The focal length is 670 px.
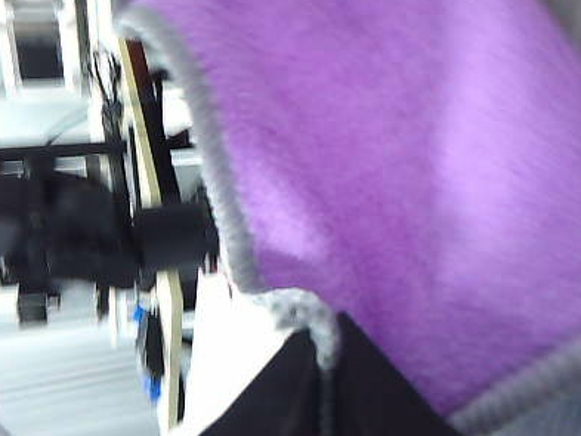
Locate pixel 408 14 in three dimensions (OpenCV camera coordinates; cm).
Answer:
(2.8, -4.9, 15.6)

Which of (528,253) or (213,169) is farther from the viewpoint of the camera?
(213,169)

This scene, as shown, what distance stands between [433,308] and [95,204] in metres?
0.401

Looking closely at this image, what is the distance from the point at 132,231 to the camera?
0.506 metres

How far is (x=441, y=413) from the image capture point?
4.65 inches

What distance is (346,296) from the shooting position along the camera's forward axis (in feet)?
0.444

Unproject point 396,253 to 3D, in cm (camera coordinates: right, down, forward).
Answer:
(2.2, 0.7, 13.8)

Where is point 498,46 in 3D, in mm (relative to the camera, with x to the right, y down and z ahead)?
(44, -36, 139)

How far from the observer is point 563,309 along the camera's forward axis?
0.376 ft

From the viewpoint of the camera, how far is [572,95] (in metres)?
0.126

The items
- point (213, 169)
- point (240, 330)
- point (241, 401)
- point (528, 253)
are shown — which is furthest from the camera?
point (240, 330)

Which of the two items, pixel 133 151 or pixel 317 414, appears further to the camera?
pixel 133 151

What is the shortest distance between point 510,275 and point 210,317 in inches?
19.11

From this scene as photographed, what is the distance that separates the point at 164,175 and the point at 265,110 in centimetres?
93.1

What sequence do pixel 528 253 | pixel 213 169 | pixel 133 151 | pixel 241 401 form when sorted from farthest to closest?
1. pixel 133 151
2. pixel 213 169
3. pixel 528 253
4. pixel 241 401

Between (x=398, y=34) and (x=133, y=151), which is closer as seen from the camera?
(x=398, y=34)

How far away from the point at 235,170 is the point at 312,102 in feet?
0.085

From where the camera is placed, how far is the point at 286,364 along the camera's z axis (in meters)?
0.105

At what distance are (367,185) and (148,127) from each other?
1042mm

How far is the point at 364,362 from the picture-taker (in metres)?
0.105

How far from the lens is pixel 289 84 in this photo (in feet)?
0.510

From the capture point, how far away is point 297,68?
157mm
